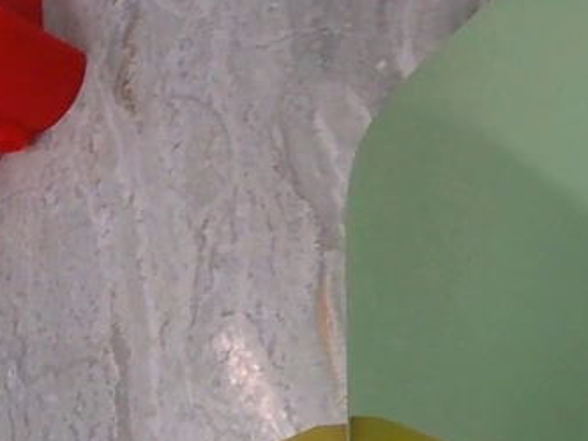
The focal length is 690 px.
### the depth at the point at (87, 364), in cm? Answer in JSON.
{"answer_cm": 18.0}

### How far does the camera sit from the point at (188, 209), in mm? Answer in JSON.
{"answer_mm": 176}

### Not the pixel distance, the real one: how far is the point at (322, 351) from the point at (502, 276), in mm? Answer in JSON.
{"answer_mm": 42}

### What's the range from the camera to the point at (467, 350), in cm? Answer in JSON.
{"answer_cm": 13.6}

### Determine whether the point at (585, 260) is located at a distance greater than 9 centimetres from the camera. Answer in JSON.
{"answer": true}

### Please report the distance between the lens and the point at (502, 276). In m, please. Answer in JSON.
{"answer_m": 0.136}

